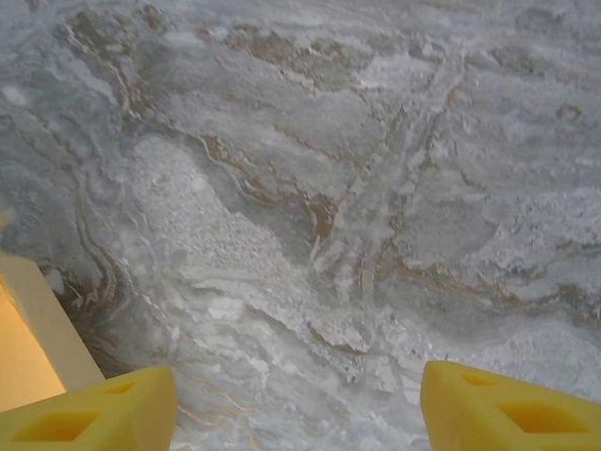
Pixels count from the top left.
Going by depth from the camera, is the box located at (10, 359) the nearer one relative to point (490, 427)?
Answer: No.
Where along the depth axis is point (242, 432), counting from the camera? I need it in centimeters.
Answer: 23.7 cm.
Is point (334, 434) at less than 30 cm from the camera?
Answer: Yes.
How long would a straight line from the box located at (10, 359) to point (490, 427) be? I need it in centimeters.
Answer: 29.9 cm.
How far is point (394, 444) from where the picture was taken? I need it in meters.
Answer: 0.224 m.
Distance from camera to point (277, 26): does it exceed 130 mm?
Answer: Yes.
